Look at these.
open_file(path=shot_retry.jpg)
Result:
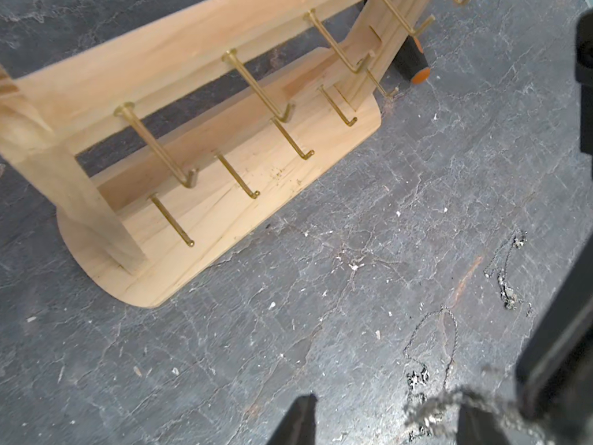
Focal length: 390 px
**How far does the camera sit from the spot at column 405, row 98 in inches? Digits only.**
14.8

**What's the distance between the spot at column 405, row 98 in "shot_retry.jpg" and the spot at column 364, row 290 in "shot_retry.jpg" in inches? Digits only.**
7.4

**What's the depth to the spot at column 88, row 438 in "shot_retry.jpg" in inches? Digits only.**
10.5

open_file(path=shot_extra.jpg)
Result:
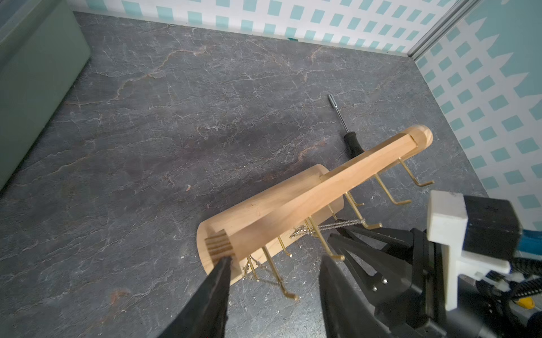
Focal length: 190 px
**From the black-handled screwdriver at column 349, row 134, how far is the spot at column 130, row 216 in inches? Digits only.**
15.8

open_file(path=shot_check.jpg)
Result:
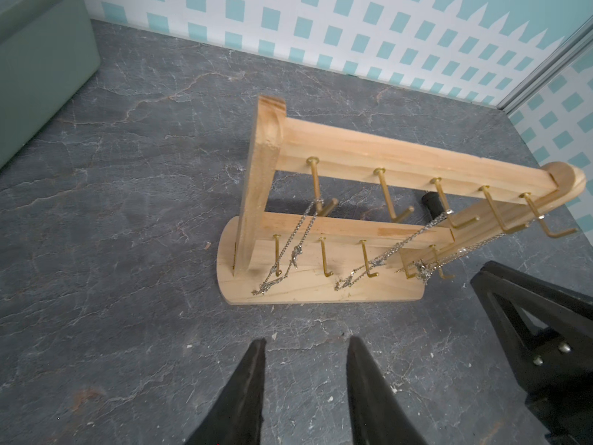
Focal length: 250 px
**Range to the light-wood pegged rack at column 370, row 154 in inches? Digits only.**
5.3

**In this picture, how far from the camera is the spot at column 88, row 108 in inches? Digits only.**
11.6

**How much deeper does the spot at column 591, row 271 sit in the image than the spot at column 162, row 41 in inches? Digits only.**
2.5

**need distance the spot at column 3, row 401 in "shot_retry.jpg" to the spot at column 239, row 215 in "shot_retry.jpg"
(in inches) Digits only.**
6.2

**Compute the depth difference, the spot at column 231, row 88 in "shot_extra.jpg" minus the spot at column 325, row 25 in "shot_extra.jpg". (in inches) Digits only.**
-5.9

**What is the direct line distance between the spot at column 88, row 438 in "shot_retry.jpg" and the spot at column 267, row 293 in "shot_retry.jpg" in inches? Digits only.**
4.9

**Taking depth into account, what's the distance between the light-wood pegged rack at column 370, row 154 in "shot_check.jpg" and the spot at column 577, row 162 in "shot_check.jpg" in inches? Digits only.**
28.9

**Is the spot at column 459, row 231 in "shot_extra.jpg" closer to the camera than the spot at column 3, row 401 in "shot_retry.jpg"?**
yes

